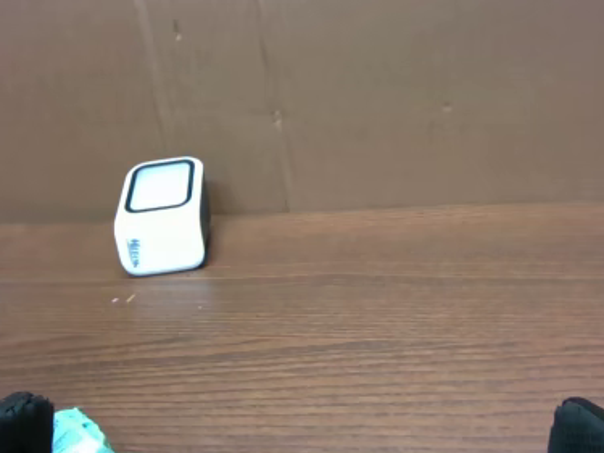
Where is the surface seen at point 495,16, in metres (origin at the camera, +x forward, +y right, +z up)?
(0.518, 0.192, 0.208)

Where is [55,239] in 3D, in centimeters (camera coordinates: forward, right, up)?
(68.0, -32.2, -1.7)

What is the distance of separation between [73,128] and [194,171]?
0.700 feet

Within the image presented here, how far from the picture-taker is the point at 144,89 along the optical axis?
0.636 meters

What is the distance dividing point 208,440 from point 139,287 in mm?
235

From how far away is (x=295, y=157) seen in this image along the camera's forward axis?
2.061ft

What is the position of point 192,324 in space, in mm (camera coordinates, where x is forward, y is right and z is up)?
(458, -96, -86)

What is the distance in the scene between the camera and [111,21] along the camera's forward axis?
0.610m

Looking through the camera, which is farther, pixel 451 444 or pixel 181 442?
pixel 181 442

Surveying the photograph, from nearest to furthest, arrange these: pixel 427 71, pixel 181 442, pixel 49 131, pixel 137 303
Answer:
pixel 181 442 → pixel 137 303 → pixel 427 71 → pixel 49 131

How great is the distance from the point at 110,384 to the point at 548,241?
1.371ft

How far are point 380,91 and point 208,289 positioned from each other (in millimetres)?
282

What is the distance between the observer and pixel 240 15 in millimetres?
572

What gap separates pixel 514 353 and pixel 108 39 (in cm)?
55.2

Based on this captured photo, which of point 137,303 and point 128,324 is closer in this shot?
point 128,324

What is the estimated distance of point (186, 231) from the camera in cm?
53.2

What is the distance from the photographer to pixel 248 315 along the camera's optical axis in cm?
46.0

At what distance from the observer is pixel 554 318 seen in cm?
40.0

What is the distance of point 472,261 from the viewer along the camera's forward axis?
0.490 meters

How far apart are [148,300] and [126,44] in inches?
12.33

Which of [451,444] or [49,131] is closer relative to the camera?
[451,444]

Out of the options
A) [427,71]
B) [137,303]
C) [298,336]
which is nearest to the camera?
[298,336]

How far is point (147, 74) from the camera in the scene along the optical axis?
24.66 inches
